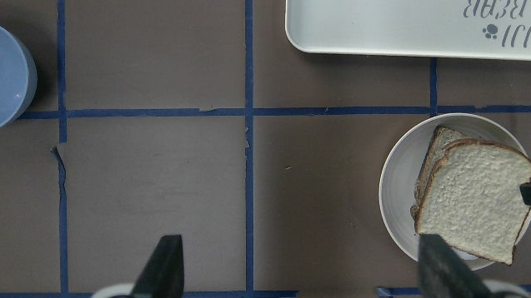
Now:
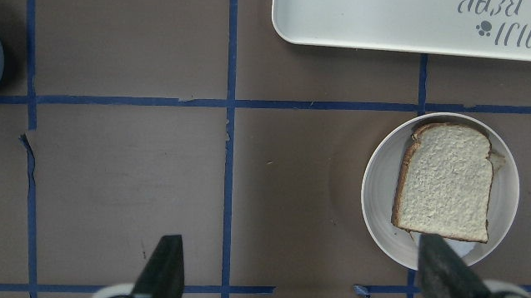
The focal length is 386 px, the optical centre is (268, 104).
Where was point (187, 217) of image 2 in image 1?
[211, 224]
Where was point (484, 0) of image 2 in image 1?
[489, 4]
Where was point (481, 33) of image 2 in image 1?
[487, 36]
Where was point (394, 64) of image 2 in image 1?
[405, 69]
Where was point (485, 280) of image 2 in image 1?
on the gripper
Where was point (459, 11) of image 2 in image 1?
[465, 15]
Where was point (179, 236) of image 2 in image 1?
on the gripper
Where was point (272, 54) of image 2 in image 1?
[287, 63]
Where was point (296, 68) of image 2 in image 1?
[310, 76]
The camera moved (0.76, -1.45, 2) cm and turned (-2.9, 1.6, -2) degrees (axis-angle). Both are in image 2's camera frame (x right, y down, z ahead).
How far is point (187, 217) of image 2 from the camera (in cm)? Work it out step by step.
Match in image 1: (211, 224)
Lens distortion: small
With the camera's turn undone = (211, 224) rotated by (2.9, -1.6, 2) degrees = (197, 201)
Disparity in y = 201 - 217 = -16 px
Pixels from centre = 201 - 104 = 97 px
Depth = (focal length * move down - pixels from centre * move ahead) / disparity = (386 * (-1.45) - 97 * 2) / (-16) = (-559.7 - 194) / (-16) = -753.7 / (-16) = 47.1 cm
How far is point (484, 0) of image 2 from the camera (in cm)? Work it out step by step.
Match in image 1: (489, 4)
Lens distortion: small
With the camera's turn undone = (489, 4) rotated by (2.9, -1.6, 2) degrees = (482, -8)
Disparity in y = -8 - 0 = -8 px, too small to triangulate
Estimated depth ~ 45.7 cm
